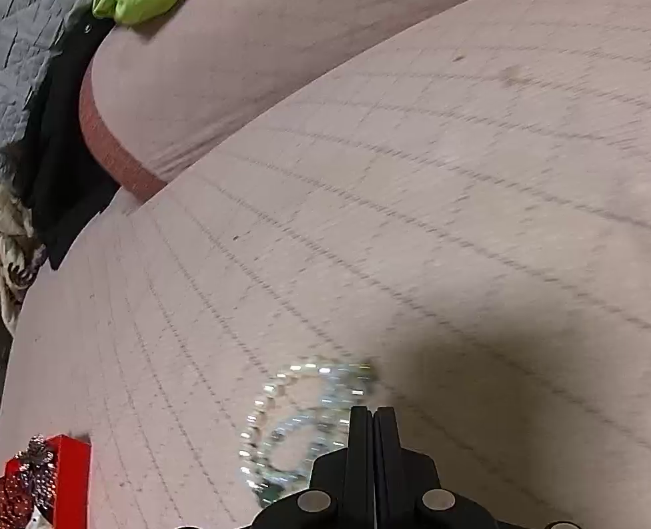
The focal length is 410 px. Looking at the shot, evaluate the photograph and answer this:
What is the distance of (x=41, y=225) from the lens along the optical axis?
671 millimetres

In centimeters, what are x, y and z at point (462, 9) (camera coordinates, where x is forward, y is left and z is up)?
(28.7, -10.9, 22.2)

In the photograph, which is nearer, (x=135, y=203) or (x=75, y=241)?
(x=135, y=203)

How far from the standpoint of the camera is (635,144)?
5.25 inches

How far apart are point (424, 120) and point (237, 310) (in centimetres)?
15.9

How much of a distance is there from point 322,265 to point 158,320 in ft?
0.54

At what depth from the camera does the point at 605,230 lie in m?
0.13

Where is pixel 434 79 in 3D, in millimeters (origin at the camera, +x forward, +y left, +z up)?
(245, -69, 124)

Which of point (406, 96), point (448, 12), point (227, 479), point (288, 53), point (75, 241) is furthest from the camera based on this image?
point (75, 241)

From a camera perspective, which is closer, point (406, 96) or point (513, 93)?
point (513, 93)

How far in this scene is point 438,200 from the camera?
0.19 m

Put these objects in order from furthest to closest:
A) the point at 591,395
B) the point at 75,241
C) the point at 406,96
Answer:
the point at 75,241 > the point at 406,96 > the point at 591,395

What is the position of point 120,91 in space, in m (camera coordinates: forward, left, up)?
(0.434, 0.257, 0.220)

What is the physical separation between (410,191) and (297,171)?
0.337 feet

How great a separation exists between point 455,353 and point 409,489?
0.08m

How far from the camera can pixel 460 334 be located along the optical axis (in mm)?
149

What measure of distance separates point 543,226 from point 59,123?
655 millimetres

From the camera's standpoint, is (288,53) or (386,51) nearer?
(386,51)

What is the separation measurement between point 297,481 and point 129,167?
1.596 feet

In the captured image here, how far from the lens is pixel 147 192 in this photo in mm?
530

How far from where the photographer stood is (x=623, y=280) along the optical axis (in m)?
0.12

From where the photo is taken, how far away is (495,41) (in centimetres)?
23.0

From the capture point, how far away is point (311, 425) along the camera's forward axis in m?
0.17
